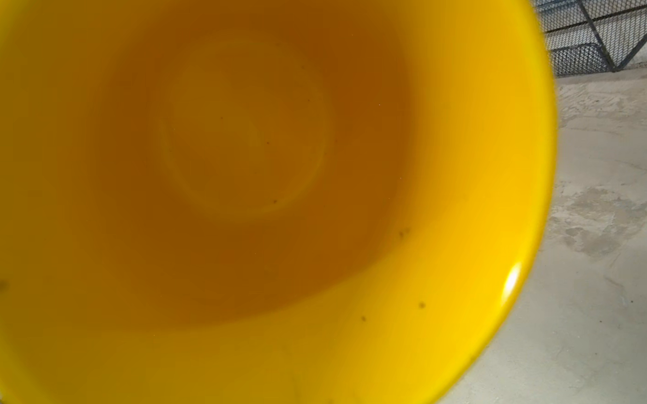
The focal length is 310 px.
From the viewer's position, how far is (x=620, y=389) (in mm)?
272

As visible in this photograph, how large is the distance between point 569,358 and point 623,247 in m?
0.120

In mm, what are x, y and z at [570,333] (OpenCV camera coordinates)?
(225, 111, 316)

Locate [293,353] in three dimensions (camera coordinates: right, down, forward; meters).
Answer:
(-0.008, 0.034, 0.079)

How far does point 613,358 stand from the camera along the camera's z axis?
0.940 feet

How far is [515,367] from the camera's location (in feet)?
1.075

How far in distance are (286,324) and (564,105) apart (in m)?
0.625

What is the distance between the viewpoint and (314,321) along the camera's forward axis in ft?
0.276

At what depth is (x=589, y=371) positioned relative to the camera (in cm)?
29.0

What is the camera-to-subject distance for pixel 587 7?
0.483 meters

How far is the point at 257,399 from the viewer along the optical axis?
0.070m

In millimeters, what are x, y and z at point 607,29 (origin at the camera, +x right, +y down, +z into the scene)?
(397, -229, 443)

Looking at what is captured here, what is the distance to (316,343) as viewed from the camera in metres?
0.080

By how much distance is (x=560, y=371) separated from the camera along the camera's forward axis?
303 millimetres
